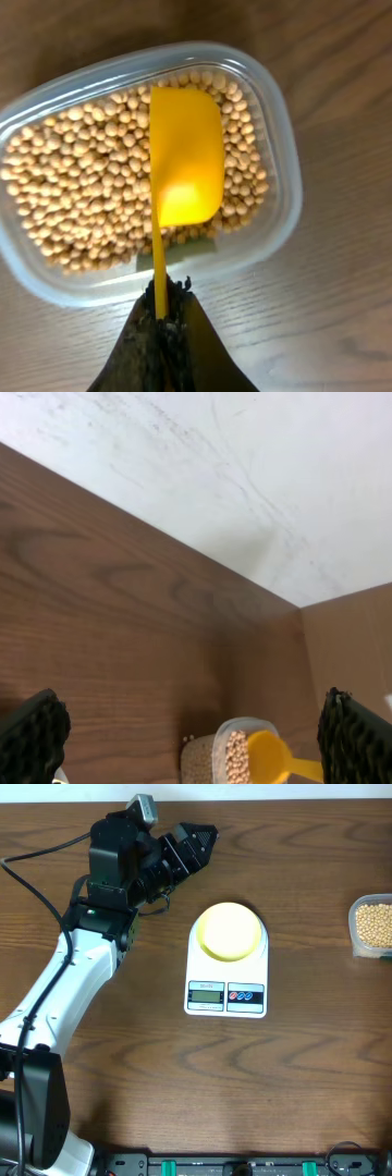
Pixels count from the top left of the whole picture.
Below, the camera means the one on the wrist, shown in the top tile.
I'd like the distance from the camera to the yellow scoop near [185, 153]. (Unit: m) approx. 0.144 m
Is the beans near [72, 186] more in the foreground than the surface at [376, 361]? yep
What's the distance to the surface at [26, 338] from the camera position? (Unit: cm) approx. 28.9 cm
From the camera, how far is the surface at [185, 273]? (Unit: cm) approx. 20.3 cm
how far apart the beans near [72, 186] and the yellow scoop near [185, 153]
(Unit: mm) approx. 75 mm
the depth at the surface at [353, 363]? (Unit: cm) approx. 32.7 cm
